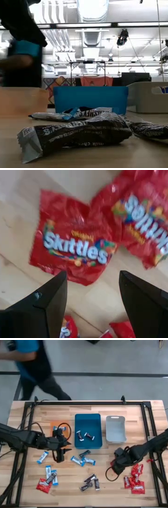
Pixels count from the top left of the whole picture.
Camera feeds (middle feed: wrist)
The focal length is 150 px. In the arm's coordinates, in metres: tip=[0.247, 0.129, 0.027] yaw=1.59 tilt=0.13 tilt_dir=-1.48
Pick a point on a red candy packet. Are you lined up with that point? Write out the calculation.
Red candy packet: pixel (73, 251)
Spot straight below the gripper: (98, 266)
Offset right in the image ≈ -0.021 m
Offset up in the image ≈ 0.011 m
Image right, in the arm's axes = (cos(yaw), sin(yaw)) = (cos(1.59), sin(1.59)) = (-0.019, 1.000)
Image up, in the arm's axes = (-sin(yaw), cos(yaw)) = (-1.000, -0.019)
Move = offset right × image right + offset up × image up = -0.021 × (-0.019, 1.000) + 0.011 × (-1.000, -0.019) = (-0.011, -0.021) m
Goal = tip + move = (0.247, 0.129) + (-0.011, -0.021) = (0.236, 0.108) m
Distance to move = √((-0.011)² + (-0.021)²) = 0.024 m
Lined up (within 0.02 m)? 0.024 ≥ 0.02, so no
